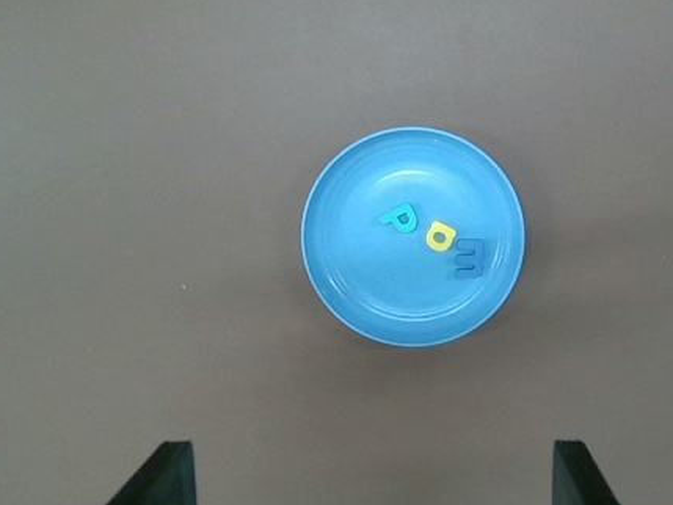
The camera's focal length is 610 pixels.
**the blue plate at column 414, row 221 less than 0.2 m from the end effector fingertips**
No.

